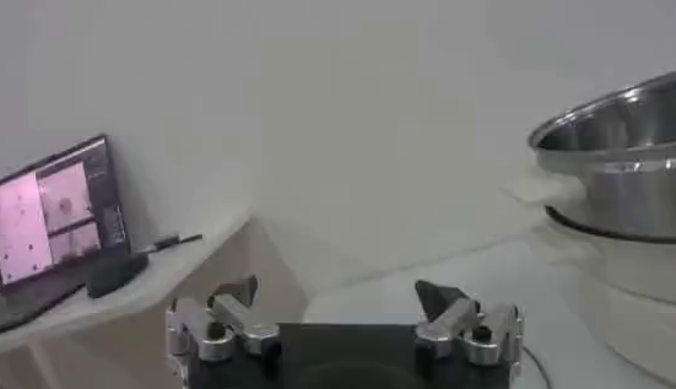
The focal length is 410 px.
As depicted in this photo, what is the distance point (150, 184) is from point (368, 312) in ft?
1.681

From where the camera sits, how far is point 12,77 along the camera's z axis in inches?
32.17

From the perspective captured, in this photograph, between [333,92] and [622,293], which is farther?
[333,92]

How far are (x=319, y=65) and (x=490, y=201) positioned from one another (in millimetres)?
382

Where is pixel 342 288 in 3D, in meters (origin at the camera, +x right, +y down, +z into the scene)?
(0.009, 0.186, 0.805)

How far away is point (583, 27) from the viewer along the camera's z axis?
0.624 meters

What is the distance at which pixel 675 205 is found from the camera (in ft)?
0.946

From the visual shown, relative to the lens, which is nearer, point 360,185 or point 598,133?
point 598,133

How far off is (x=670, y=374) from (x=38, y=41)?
43.00 inches

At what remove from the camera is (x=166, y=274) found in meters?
0.539

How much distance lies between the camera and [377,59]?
2.253 ft

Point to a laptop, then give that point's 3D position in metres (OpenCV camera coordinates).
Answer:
(50, 211), at (-0.609, 0.036, 0.824)

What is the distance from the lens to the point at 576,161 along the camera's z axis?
0.337 meters

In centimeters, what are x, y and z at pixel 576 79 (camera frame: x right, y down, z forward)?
(37.2, -18.1, 64.5)

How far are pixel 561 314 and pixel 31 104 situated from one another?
3.402 feet

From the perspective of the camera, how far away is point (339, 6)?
0.675 meters

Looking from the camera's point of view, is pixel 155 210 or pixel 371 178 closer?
pixel 371 178

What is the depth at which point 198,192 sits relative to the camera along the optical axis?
0.809 metres

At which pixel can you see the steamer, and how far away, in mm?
(633,156), 295 mm
